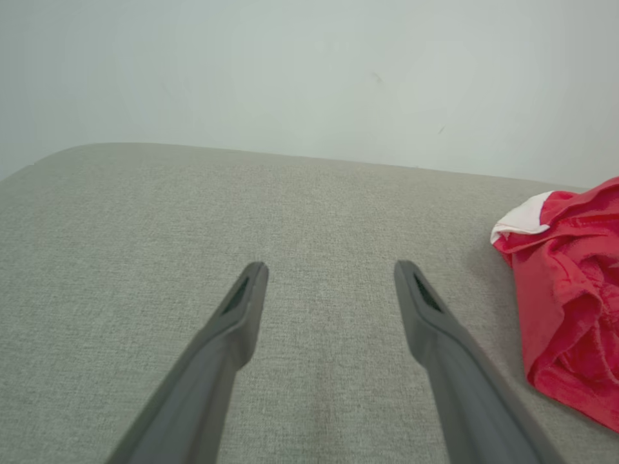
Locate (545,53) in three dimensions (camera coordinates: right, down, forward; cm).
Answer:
(46.4, -35.2, 57.6)

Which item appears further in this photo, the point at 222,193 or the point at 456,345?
the point at 222,193

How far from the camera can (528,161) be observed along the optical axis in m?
0.71

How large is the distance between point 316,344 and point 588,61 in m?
0.80

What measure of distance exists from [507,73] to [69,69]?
86.3cm

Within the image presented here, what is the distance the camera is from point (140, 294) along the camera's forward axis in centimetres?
20.9

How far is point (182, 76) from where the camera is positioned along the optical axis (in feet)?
1.99

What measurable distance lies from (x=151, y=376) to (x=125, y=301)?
5.7 cm

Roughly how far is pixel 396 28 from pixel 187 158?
0.45m

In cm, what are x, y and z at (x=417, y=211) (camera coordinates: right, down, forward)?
(10.7, -2.1, 30.8)

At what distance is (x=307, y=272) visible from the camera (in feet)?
0.76

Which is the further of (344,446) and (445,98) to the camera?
(445,98)

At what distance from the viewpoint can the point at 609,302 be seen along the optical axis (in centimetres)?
17.4

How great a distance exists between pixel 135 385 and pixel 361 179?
0.28 metres

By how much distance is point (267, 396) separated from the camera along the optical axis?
0.17m

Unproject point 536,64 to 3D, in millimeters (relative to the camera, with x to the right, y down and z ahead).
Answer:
(453, -335, 588)

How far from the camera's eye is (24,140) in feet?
2.26

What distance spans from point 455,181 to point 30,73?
0.80 metres

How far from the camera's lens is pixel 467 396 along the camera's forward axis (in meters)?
0.06

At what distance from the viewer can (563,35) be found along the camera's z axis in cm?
55.7

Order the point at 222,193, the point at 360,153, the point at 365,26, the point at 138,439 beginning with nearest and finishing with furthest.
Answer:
the point at 138,439
the point at 222,193
the point at 365,26
the point at 360,153

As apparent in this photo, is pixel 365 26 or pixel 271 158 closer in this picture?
pixel 271 158

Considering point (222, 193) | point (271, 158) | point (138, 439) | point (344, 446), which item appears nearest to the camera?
point (138, 439)
